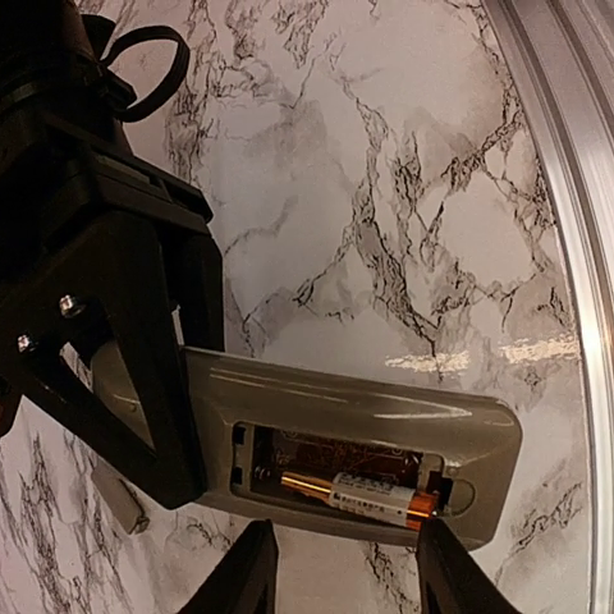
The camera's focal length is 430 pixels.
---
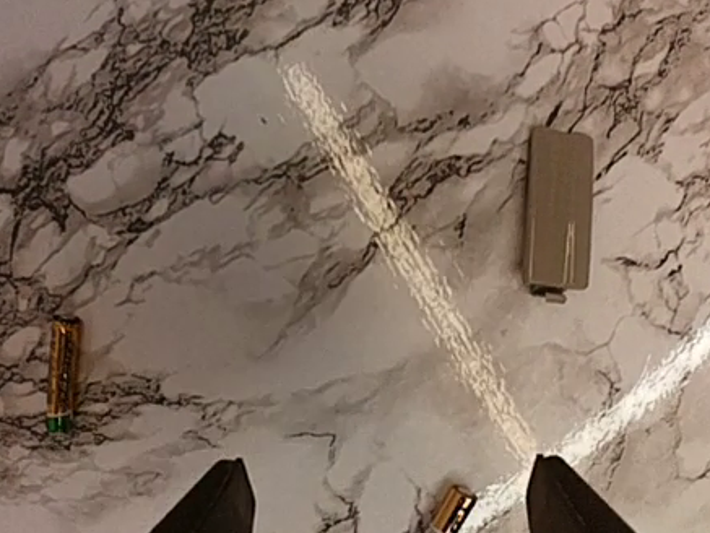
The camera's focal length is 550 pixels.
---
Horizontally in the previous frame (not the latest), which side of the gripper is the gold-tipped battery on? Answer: right
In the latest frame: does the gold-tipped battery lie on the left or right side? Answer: left
